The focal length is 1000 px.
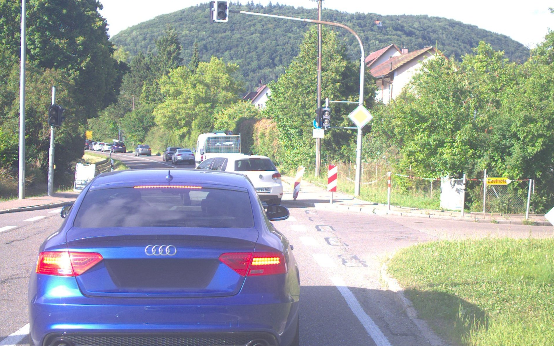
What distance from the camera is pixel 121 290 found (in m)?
6.02

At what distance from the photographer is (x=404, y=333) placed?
8749mm

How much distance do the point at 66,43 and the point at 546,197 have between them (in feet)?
157

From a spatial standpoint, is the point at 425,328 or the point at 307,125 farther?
the point at 307,125

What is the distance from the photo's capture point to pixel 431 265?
12.6 metres

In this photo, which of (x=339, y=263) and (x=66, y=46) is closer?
(x=339, y=263)

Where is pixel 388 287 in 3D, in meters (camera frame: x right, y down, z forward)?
(1.28, 1.30, 11.42)

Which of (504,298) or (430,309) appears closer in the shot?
(430,309)

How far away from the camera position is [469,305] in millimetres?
9831

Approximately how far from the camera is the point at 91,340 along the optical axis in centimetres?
598

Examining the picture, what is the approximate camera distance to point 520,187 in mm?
28889

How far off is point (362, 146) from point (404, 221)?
26.1 m

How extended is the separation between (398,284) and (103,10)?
66106 mm

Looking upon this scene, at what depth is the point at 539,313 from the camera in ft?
31.3

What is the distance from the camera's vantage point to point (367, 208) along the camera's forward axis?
89.7 ft

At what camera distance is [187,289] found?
6152mm

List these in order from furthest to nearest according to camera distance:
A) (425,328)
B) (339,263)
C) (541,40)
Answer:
1. (541,40)
2. (339,263)
3. (425,328)

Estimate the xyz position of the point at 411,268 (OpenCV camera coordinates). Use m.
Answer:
(1.68, 1.19, 12.54)

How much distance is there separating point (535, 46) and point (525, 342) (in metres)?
24.3

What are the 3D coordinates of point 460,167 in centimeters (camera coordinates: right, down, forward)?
(532, -15, 2894)

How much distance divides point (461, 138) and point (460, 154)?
4.30 feet

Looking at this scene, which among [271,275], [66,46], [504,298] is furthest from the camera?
[66,46]

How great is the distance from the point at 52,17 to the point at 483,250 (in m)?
60.3
